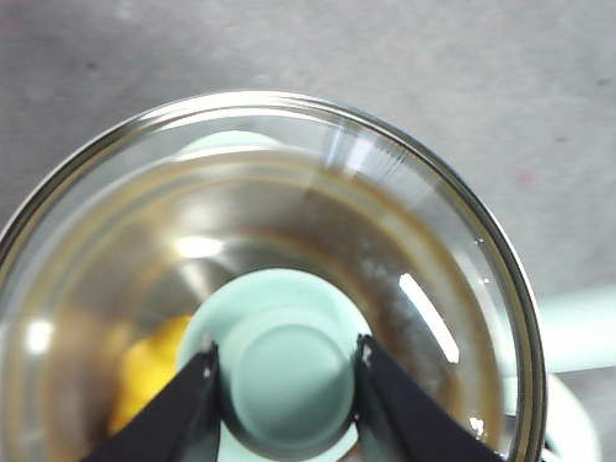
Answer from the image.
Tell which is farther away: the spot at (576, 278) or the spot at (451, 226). The more distant is the spot at (576, 278).
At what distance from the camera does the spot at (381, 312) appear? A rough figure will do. The depth is 170 mm.
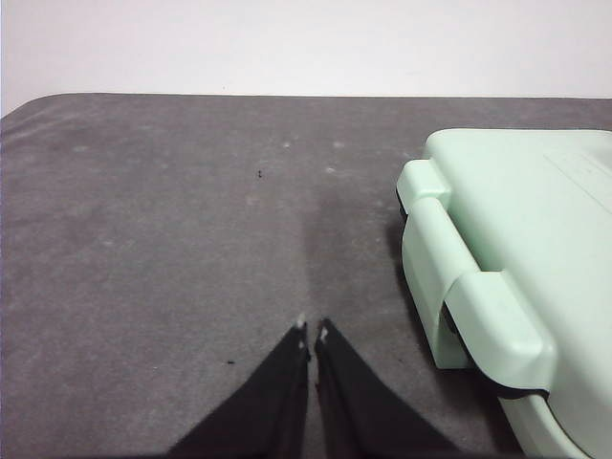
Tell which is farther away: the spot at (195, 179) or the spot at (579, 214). The more distant is the spot at (195, 179).
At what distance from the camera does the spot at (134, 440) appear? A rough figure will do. The depth is 216 mm.
